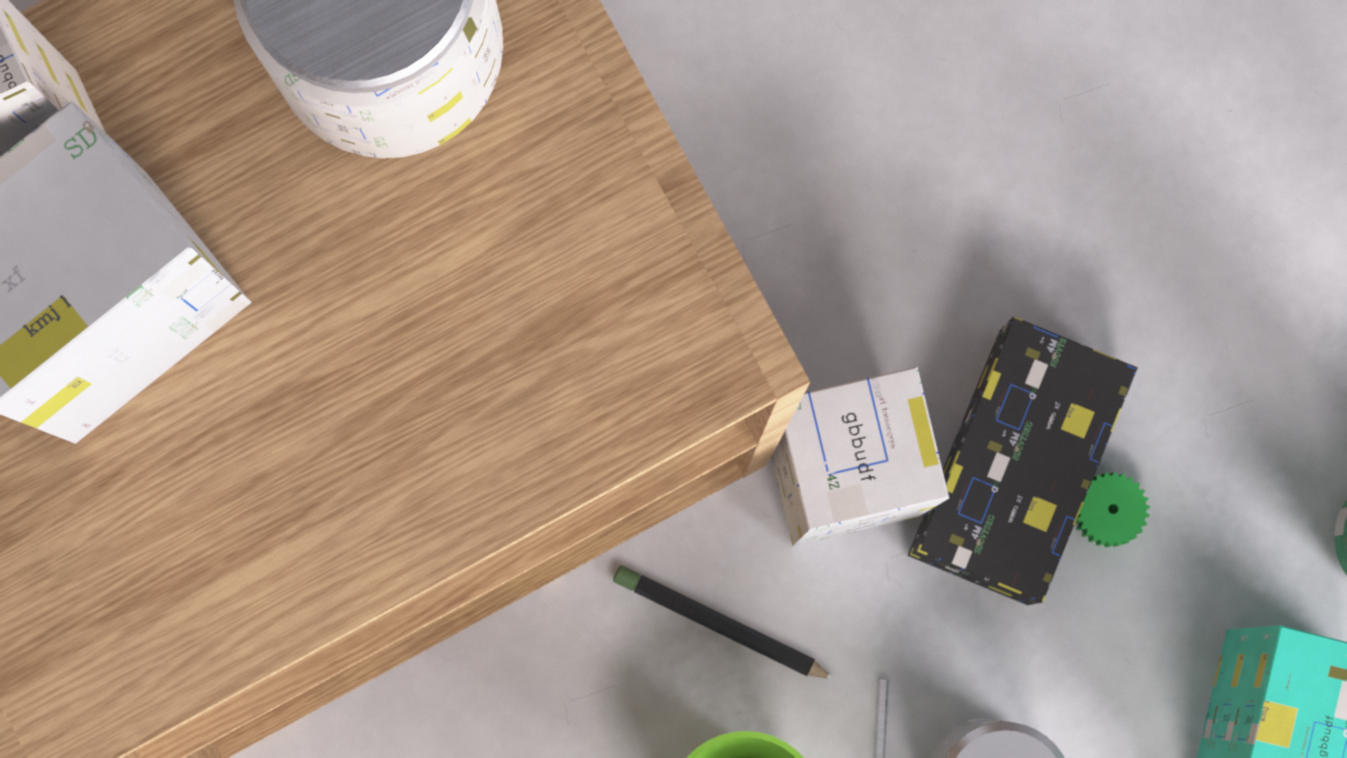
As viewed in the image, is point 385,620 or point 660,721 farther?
point 660,721

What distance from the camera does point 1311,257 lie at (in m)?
1.857

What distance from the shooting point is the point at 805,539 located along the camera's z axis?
176.6 cm

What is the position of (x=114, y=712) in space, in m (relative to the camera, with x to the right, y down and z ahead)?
(-0.205, 0.122, 1.301)

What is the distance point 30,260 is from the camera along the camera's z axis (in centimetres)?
114.3

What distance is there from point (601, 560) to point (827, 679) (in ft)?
0.436

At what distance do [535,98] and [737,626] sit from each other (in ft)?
1.863

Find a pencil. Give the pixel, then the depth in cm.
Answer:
(719, 622), 183.1 cm

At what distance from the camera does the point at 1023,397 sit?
177.4 centimetres

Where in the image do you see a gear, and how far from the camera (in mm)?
[1122, 506], 1824 mm

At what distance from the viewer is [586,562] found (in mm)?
1835

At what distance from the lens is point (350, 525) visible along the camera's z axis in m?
1.307

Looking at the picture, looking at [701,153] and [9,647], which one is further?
[701,153]

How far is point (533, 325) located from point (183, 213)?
13.7 cm

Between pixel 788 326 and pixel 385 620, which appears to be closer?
pixel 385 620

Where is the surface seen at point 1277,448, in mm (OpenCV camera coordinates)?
(315, 36, 1849)

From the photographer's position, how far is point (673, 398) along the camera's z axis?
131.1 cm

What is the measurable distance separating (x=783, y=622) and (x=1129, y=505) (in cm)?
18.9

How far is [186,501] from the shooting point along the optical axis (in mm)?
1307
